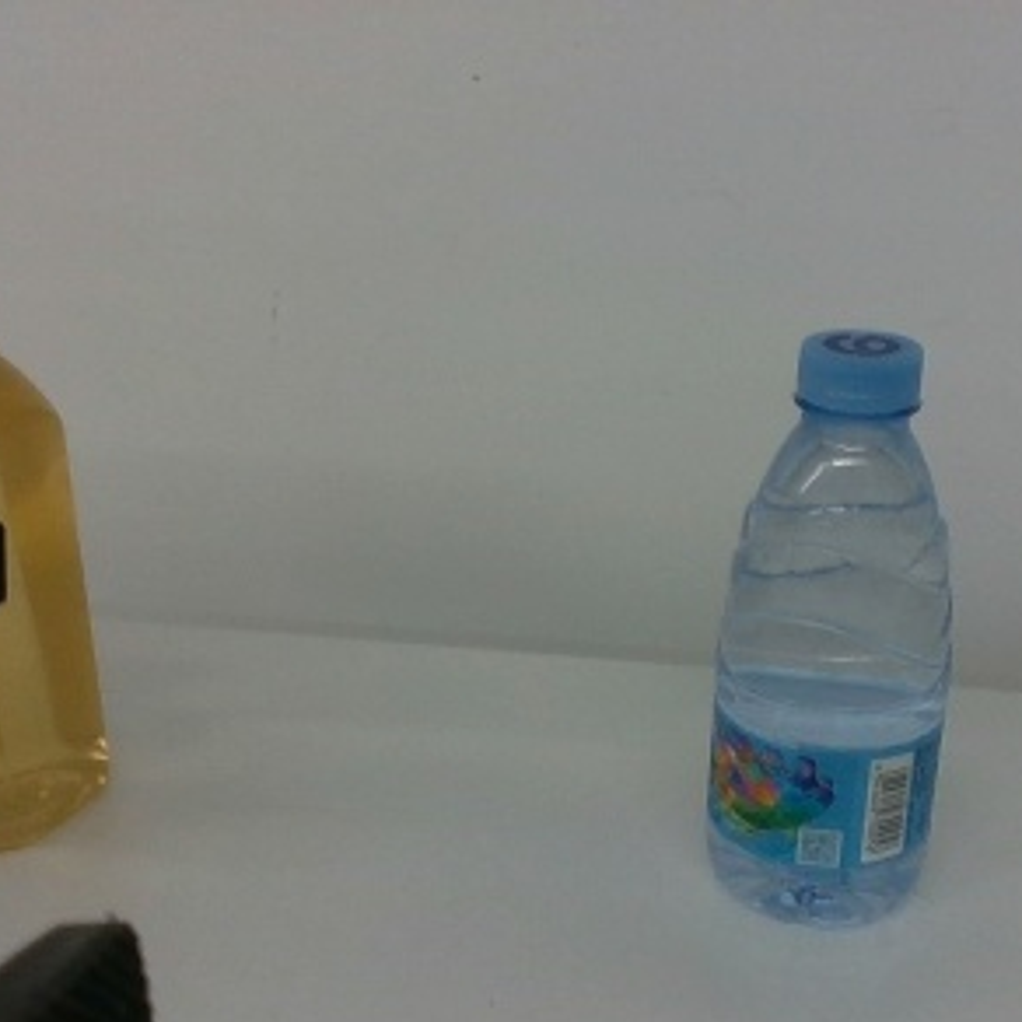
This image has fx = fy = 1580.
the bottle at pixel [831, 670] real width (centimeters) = 6.5
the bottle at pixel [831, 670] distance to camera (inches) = 17.2
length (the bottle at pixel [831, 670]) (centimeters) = 16.9
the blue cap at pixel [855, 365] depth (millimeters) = 423
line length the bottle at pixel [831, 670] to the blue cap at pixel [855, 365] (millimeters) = 83
